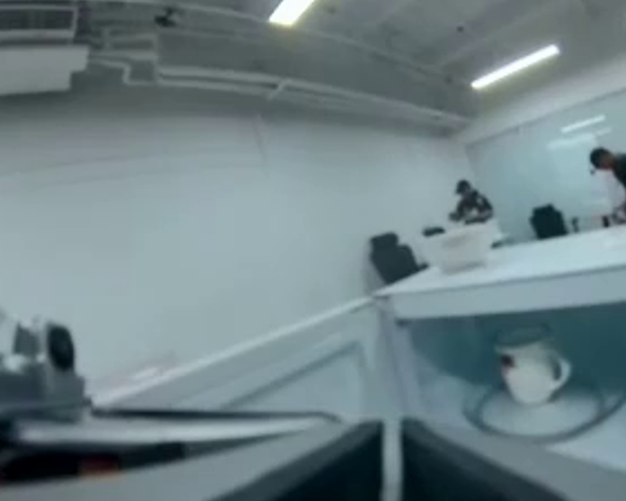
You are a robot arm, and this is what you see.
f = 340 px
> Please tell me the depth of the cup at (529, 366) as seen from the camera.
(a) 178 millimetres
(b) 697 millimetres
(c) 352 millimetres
c
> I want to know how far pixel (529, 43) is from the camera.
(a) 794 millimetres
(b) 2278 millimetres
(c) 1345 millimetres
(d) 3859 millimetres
d
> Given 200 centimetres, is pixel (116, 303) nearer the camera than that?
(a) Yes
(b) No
b
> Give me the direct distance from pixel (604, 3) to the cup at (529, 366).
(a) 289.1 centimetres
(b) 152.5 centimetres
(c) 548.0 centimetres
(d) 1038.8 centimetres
c
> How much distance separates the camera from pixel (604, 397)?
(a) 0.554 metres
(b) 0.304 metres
b
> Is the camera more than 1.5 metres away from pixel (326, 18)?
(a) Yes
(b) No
a
